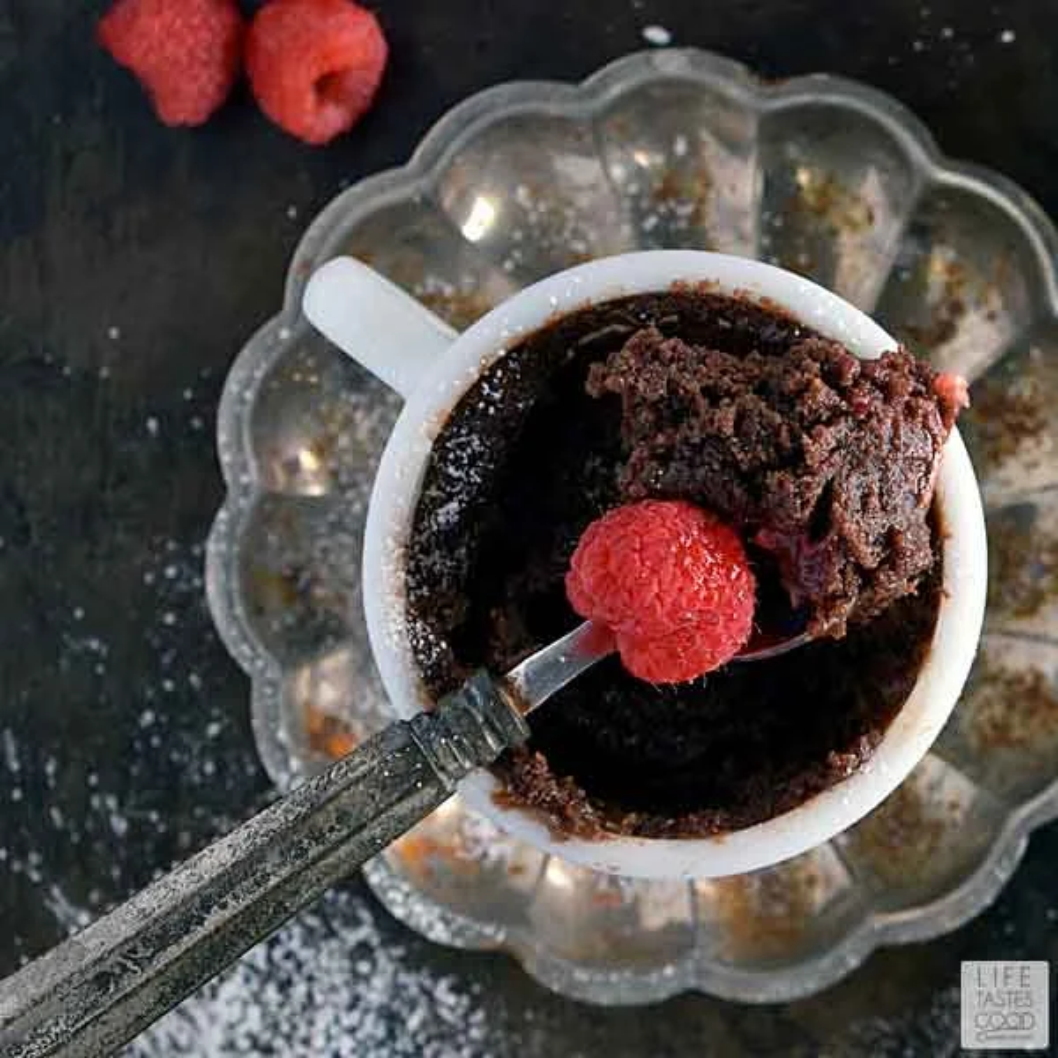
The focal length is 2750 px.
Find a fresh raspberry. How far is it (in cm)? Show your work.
Location: (665, 588)
Opposite edges: (591, 524), (737, 651)
Size in the image = sqrt((737 - 591)^2 + (651 - 524)^2) = 194 px
Real size: about 2.4 cm
Distance from the camera = focal length * real size / size in the image = 2750 * 2.4 / 194 = 34.0 cm
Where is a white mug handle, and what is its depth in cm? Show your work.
Location: (374, 323)
Opposite edges: (311, 275), (431, 364)
Size in the image = sqrt((431 - 311)^2 + (364 - 275)^2) = 149 px
Real size: about 2.0 cm
Distance from the camera = focal length * real size / size in the image = 2750 * 2.0 / 149 = 36.9 cm
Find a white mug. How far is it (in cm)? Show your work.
Location: (425, 415)
Opposite edges: (330, 261), (901, 780)
Size in the image = sqrt((901 - 330)^2 + (780 - 261)^2) = 772 px
Real size: about 10.3 cm
Distance from the camera = focal length * real size / size in the image = 2750 * 10.3 / 772 = 36.7 cm
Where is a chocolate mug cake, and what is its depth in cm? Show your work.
Location: (718, 455)
Opposite edges: (559, 831), (792, 323)
Size in the image = sqrt((792 - 559)^2 + (831 - 323)^2) = 559 px
Real size: about 7.5 cm
Distance from the camera = focal length * real size / size in the image = 2750 * 7.5 / 559 = 36.9 cm
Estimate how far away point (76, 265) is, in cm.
44.1
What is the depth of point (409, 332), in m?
0.372
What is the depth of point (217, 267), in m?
0.439
